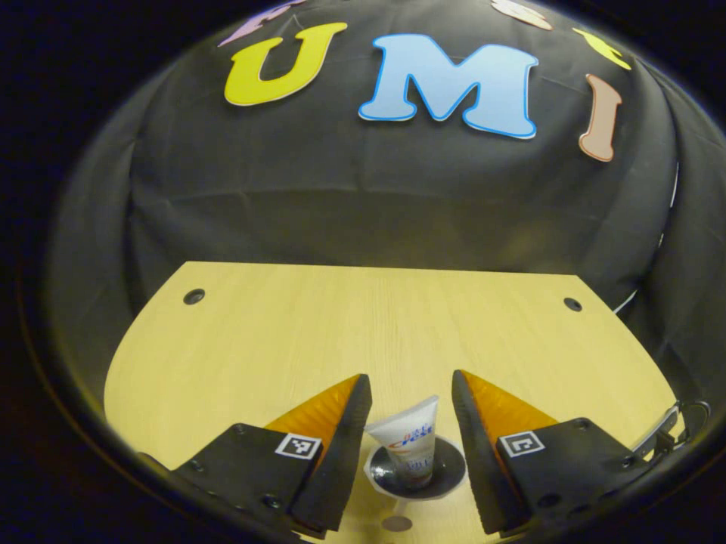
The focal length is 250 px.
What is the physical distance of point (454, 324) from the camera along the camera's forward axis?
16.26 inches

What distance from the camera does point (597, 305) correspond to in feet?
1.365

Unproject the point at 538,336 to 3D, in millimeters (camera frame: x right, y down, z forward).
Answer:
(333, 146, 358)

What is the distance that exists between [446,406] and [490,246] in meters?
0.484

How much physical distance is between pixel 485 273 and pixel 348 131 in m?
0.541

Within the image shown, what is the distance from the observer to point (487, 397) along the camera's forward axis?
98 mm

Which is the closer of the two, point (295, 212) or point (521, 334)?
point (521, 334)

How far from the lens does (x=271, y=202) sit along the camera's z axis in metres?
0.572

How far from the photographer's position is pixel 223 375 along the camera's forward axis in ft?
0.986

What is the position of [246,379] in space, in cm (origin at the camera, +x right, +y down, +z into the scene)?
(-18.8, 18.1, 30.2)

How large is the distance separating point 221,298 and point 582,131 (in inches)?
41.65

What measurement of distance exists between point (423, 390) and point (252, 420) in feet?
0.818

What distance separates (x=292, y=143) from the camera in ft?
1.625

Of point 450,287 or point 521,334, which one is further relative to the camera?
point 450,287

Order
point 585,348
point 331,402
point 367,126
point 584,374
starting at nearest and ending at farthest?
1. point 331,402
2. point 584,374
3. point 585,348
4. point 367,126

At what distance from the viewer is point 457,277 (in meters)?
0.562

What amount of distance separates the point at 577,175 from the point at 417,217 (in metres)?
0.503

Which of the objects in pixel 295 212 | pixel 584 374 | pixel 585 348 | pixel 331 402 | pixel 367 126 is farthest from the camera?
pixel 295 212

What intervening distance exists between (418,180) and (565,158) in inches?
16.99

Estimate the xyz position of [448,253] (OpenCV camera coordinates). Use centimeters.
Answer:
(22.2, -5.6, 59.8)

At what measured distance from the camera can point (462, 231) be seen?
1.847 ft

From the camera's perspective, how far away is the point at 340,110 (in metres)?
0.445

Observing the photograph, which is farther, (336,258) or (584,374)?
(336,258)
